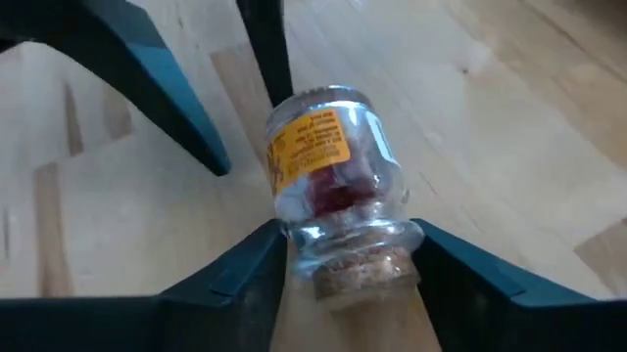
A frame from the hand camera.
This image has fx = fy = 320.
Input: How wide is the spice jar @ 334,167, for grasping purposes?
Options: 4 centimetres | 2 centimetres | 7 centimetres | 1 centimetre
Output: 4 centimetres
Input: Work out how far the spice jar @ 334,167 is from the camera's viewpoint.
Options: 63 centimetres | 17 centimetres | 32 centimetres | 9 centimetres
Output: 9 centimetres
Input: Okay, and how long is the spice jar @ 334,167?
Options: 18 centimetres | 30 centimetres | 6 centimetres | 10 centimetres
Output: 6 centimetres
